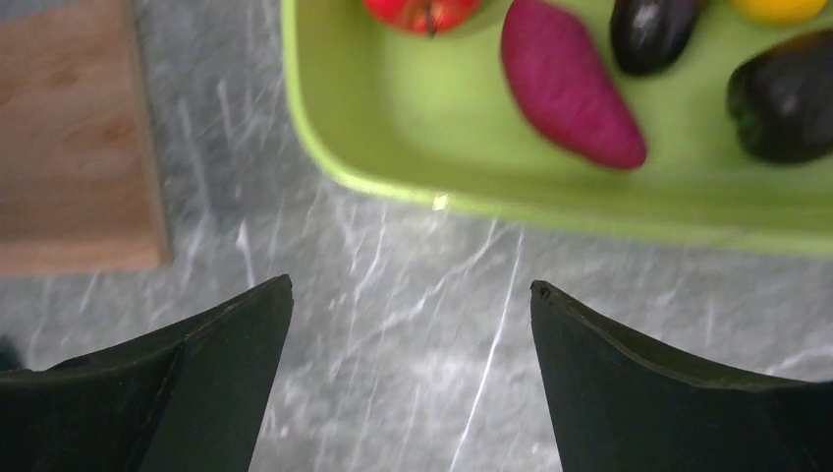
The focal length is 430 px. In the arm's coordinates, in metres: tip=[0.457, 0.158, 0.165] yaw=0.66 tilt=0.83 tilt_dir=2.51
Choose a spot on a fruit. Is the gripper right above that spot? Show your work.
Fruit: at (571, 103)
Where the gripper would land: (480, 243)
Error right in the image ≈ 0.055 m
Error up in the image ≈ 0.081 m
Image right, in the arm's axes = (cos(yaw), sin(yaw)) = (cos(0.66), sin(0.66)) = (0.790, 0.613)
Image up, in the arm's axes = (-sin(yaw), cos(yaw)) = (-0.613, 0.790)
Move = error right * image right + error up * image up = 0.055 * (0.790, 0.613) + 0.081 * (-0.613, 0.790) = (-0.006, 0.098) m
Target = tip + move = (0.457, 0.158) + (-0.006, 0.098) = (0.451, 0.256) m
Length of the move = sqrt((-0.006)^2 + 0.098^2) = 0.098 m
Lined up (within 0.02 m)? 0.098 >= 0.02, so no
